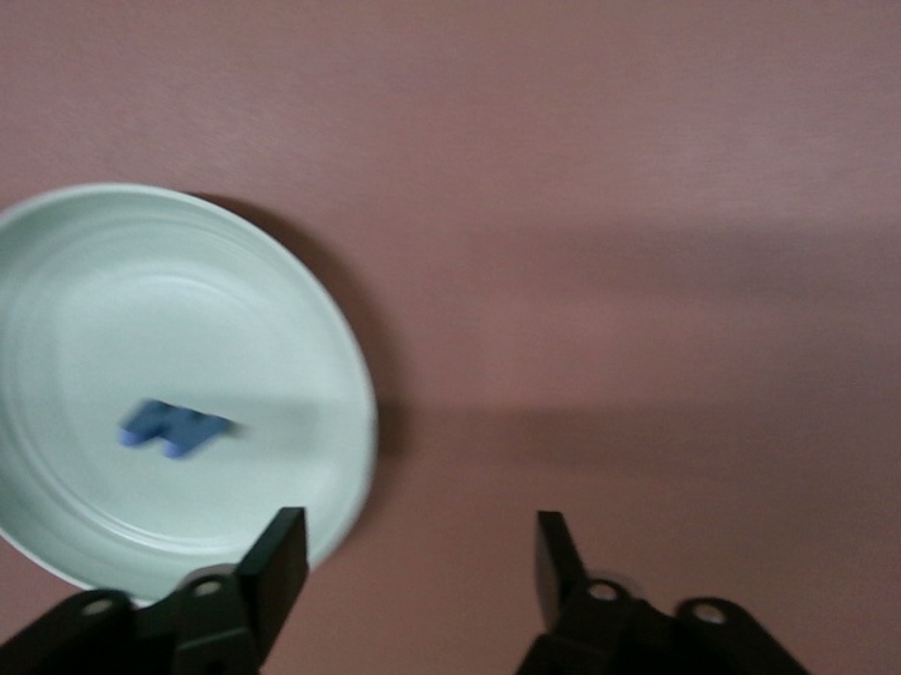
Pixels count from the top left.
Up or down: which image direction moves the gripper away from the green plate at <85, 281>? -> Down.
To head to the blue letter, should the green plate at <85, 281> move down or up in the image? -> Down.
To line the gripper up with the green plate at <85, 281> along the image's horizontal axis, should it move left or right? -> Left.
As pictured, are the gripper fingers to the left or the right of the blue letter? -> Right.
